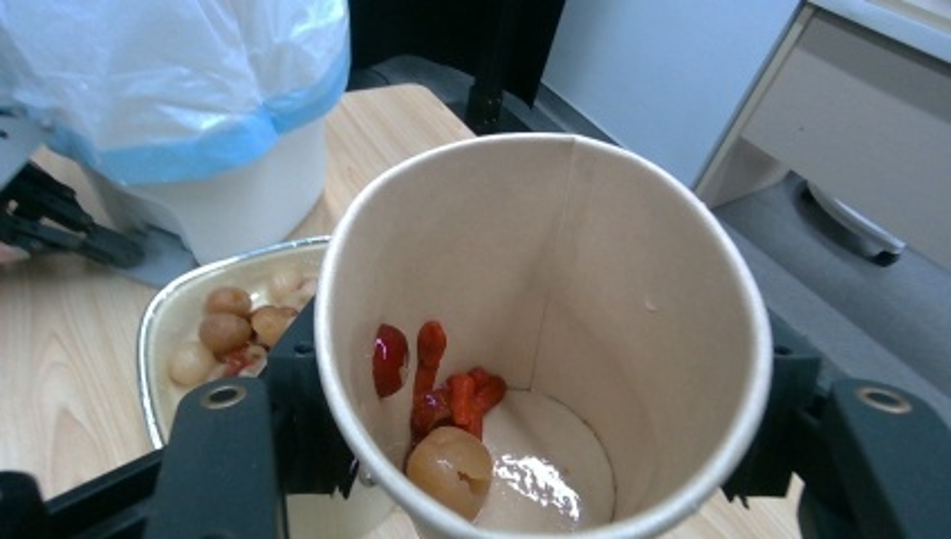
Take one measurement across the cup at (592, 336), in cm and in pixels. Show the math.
Real span: about 6.5 cm
Edges: (317, 336), (770, 336)
Span in the image = 770 - 317 = 453 px
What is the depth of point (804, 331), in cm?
133.2
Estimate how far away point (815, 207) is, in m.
1.77
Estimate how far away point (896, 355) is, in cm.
131.6
